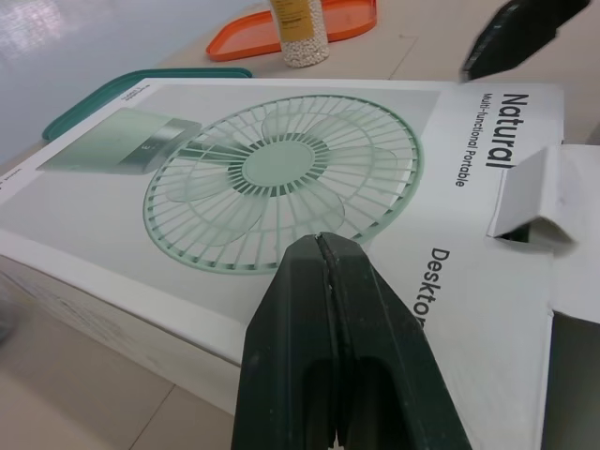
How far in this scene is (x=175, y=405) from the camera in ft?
0.557

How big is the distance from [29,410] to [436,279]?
0.706 feet

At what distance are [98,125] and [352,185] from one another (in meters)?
0.149

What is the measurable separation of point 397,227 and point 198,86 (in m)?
0.153

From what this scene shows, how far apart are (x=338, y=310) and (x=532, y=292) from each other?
61 mm

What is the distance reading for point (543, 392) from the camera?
79 mm

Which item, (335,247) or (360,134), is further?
(360,134)

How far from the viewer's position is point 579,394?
8.1cm

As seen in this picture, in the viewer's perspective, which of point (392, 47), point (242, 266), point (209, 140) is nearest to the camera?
point (242, 266)

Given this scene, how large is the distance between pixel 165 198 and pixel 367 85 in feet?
0.345

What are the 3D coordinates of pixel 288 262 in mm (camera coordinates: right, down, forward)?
(-3, 8, 78)

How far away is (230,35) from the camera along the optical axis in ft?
1.854

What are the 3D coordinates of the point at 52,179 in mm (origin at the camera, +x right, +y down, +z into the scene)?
(-122, -23, 180)

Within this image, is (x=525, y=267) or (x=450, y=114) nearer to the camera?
(x=525, y=267)

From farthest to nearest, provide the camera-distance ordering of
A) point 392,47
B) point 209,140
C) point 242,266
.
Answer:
point 392,47
point 209,140
point 242,266

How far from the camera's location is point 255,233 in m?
0.128

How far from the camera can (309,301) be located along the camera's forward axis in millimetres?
67

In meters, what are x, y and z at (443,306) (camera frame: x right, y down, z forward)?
(0.038, 0.021, 0.096)

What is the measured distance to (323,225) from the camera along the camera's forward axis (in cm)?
12.0

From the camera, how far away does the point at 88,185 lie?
17.0 centimetres

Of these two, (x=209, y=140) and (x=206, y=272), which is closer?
(x=206, y=272)

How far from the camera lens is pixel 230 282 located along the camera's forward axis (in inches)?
4.50

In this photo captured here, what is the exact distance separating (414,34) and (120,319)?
0.429 meters
